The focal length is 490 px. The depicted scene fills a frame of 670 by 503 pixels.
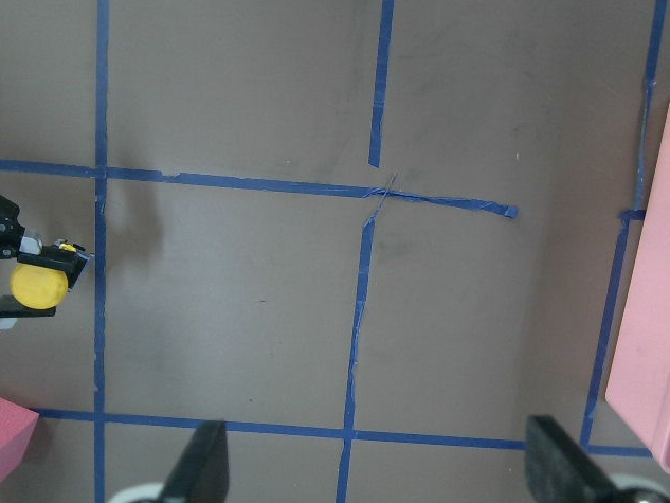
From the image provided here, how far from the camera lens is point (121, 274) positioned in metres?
0.45

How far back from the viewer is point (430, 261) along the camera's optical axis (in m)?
0.46

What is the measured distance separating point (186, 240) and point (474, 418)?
325mm

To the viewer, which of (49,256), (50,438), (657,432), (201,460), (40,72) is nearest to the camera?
(201,460)

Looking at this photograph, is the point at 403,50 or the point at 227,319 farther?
the point at 227,319

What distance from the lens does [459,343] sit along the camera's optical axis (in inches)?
18.43

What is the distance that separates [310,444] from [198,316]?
16.7 centimetres

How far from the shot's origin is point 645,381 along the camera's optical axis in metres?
0.42

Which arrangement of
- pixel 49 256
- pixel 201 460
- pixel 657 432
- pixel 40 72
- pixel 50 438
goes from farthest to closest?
pixel 50 438 > pixel 40 72 > pixel 657 432 > pixel 49 256 > pixel 201 460

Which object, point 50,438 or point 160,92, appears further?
point 50,438

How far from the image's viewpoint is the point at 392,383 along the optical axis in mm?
474

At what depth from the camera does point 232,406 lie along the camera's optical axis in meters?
0.48

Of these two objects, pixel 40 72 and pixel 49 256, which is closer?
pixel 49 256

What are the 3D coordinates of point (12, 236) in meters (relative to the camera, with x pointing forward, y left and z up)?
(0.335, 0.221, 0.010)

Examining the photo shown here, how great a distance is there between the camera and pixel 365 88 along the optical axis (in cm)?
42.9

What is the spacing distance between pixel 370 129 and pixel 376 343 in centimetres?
19.8

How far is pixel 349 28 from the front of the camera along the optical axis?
421 mm

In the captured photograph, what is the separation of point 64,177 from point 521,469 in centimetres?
51.7

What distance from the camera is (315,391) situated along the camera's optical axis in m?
0.47

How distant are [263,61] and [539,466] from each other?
1.262ft

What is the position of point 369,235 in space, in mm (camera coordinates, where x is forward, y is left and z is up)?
(451, -32, 15)

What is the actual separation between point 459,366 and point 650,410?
6.23 inches

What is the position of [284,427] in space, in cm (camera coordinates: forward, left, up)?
(48.0, 5.0, -17.2)
